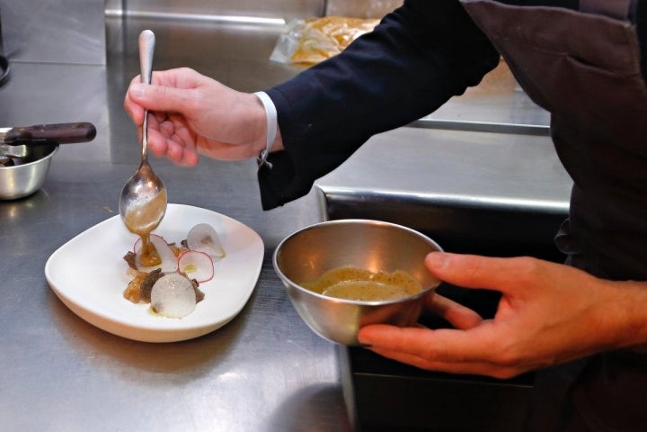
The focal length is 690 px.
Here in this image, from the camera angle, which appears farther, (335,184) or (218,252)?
(335,184)

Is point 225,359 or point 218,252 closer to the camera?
point 225,359

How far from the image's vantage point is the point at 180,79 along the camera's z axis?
2.94 feet

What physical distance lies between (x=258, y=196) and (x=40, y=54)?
78 centimetres

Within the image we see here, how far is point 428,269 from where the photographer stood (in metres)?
0.67

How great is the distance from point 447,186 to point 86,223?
57 centimetres

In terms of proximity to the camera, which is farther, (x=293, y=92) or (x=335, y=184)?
(x=335, y=184)

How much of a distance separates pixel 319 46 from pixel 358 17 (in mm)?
273

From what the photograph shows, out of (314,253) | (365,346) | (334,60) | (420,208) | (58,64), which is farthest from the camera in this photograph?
(58,64)

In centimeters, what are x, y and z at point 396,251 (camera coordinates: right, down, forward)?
(8, 4, 77)

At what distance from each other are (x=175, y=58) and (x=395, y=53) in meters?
0.87

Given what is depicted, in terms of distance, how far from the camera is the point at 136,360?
72 cm

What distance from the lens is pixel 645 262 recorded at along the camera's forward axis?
2.38ft

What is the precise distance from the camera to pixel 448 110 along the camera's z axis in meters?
1.46

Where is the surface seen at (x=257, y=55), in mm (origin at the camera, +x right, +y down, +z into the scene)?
(-162, -393, 1700)

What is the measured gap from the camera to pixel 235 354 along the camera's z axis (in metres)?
0.75

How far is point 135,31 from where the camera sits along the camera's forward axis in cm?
179

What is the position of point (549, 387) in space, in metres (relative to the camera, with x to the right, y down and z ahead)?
(0.28, 0.21, 0.85)

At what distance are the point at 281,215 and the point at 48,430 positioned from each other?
477 mm

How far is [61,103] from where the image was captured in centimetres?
133

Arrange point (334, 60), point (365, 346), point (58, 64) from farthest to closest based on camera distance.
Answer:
point (58, 64) > point (334, 60) > point (365, 346)

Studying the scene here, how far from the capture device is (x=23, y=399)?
657mm

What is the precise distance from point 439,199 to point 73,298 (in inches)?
23.5
